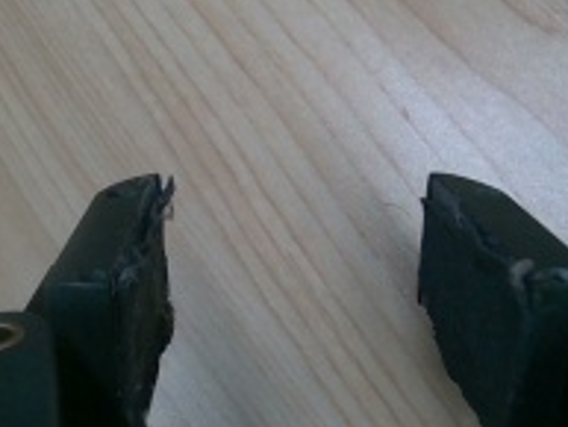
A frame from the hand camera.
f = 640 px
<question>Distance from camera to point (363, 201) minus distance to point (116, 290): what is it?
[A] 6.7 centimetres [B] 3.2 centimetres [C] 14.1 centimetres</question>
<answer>[A]</answer>
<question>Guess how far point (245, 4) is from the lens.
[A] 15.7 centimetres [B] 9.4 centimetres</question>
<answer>[A]</answer>
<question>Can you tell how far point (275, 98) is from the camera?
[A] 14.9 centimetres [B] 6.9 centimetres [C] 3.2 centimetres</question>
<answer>[A]</answer>
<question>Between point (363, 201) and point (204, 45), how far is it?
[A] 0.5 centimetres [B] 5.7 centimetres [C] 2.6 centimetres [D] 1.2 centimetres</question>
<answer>[B]</answer>
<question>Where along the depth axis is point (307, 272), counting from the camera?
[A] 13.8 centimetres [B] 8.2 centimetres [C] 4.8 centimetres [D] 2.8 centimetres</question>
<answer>[A]</answer>
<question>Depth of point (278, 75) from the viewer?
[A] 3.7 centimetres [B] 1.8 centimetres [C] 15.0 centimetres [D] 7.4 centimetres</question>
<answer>[C]</answer>
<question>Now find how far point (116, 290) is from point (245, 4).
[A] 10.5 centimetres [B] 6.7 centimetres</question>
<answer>[A]</answer>
